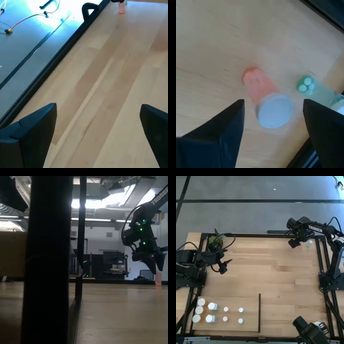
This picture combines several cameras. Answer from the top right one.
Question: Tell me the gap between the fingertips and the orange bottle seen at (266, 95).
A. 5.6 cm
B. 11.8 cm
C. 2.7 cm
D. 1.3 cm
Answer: D

